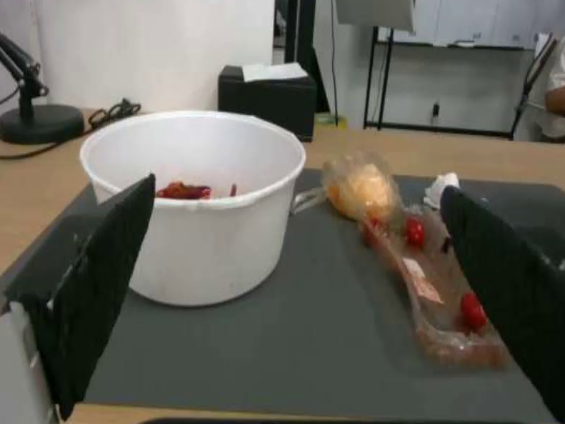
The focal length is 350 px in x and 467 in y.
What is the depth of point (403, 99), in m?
2.995
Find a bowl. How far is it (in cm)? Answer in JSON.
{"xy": [209, 250], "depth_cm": 28.5}
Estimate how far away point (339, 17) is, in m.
2.064
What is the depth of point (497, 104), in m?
3.005
